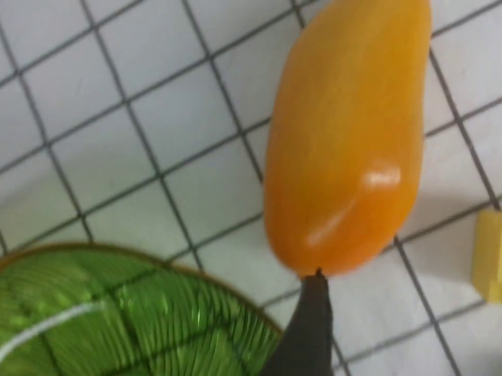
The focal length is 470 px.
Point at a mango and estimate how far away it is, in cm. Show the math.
Pixel: (343, 150)
Edges: (270, 131), (422, 141)
Apparent span = sqrt((422 - 270)**2 + (141 - 131)**2) = 152 px
Real span ~ 6.2 cm
Distance from the camera = focal length * real span / apparent span = 470 * 6.2 / 152 = 19.2 cm
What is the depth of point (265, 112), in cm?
24.2
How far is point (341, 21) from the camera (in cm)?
18.8
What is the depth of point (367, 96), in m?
0.18
